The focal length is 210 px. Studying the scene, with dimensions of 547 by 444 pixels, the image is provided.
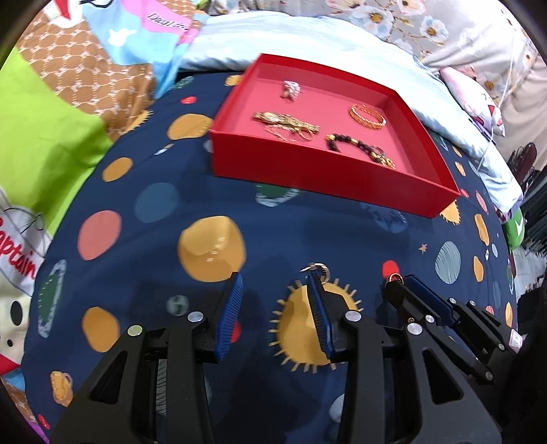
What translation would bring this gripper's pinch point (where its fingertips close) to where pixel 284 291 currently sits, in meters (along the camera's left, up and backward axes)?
(-0.008, -0.013, -0.008)

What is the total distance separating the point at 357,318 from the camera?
72 millimetres

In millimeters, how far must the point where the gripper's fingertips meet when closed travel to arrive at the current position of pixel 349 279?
61

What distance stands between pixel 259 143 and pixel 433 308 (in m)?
0.176

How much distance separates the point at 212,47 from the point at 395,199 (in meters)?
0.393

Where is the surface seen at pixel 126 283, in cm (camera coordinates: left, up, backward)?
(10.5, -4.4, -11.9)

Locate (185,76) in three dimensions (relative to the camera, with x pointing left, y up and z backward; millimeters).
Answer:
(155, 257, -282)

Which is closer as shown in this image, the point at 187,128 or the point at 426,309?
the point at 426,309

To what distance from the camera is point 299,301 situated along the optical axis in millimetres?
136

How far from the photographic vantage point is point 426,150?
20.5cm

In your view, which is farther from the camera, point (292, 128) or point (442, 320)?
point (292, 128)

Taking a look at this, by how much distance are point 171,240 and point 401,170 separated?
263mm

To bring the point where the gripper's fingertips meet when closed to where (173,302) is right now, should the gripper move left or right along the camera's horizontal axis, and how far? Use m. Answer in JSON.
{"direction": "left", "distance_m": 0.066}

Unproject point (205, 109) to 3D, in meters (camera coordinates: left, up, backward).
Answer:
(0.086, 0.143, -0.230)

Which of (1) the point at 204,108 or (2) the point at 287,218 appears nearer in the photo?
(2) the point at 287,218

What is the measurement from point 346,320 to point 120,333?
14.1 cm

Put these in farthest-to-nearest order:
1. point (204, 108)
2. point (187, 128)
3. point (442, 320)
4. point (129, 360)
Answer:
point (204, 108)
point (187, 128)
point (442, 320)
point (129, 360)

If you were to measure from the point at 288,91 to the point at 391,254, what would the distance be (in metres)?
0.253

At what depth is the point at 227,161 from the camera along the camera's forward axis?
0.515ft

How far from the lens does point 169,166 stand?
0.577 ft

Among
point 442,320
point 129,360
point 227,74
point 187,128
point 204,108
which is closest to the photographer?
point 129,360

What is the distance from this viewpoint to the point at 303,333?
0.125 m

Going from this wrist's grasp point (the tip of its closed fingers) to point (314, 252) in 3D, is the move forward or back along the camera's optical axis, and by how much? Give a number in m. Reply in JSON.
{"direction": "forward", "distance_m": 0.024}

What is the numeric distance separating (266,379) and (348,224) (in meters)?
0.133

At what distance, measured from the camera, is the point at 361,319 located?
0.234 ft

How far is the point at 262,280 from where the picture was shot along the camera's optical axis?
0.140 m

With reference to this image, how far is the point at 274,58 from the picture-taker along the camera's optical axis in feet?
0.846
